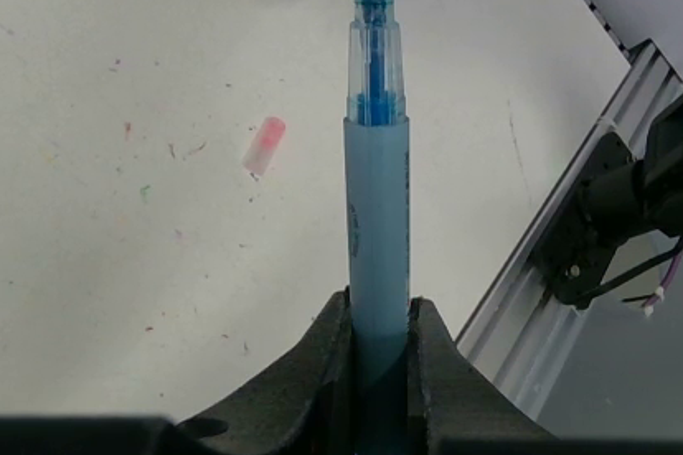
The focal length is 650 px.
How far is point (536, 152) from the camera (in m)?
0.59
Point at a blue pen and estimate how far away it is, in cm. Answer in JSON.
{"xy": [375, 126], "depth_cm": 10.2}
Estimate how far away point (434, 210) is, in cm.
49.6
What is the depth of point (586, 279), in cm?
55.3
